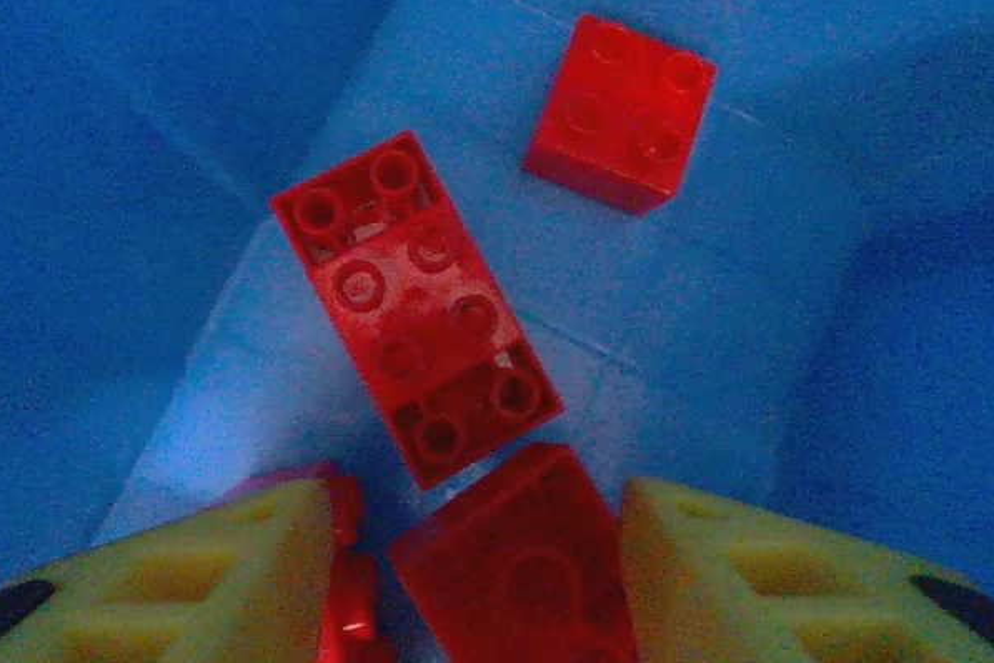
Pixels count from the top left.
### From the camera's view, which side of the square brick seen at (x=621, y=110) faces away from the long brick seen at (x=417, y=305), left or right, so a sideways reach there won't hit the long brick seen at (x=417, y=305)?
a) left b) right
b

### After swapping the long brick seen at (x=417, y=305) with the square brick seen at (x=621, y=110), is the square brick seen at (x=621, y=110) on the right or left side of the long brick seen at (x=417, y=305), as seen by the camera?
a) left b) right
a

